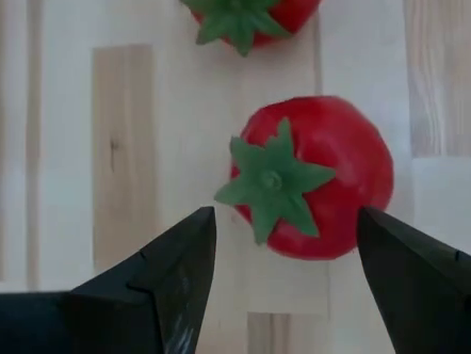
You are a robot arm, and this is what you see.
The green calyx at (273, 182): still ahead of the fingertips after they advance 2 inches in the direction they face?
nope
distance gripper fingertips→the glossy red fruit at (339, 145)?
1.4 inches
sideways and vertical correction to aim the gripper at the green calyx at (273, 182)?
left 0.2 inches, up 0.2 inches
